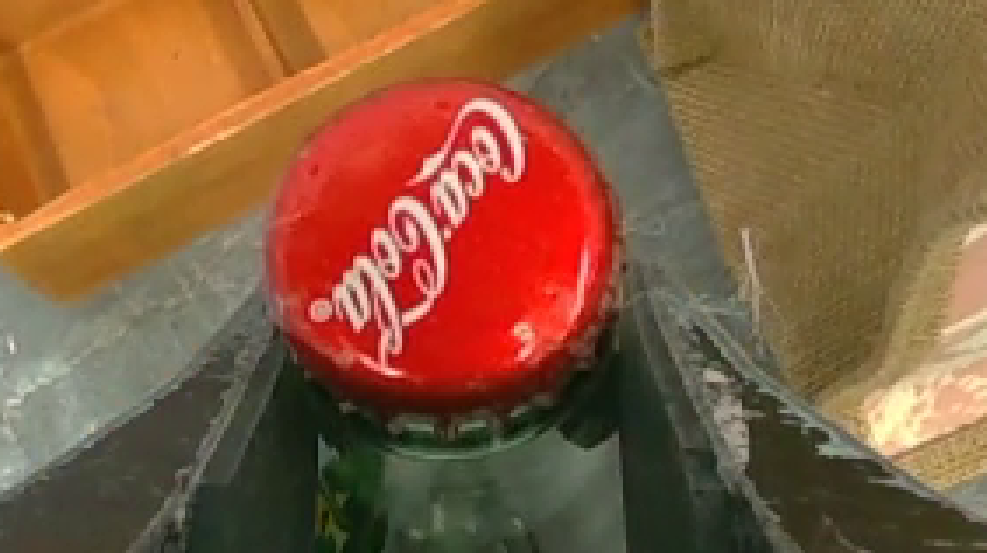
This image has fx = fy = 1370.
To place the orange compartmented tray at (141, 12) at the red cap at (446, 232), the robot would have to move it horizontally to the right in the image.
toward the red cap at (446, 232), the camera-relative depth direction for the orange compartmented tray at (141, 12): closer
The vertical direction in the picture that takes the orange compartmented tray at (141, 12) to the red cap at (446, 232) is down.
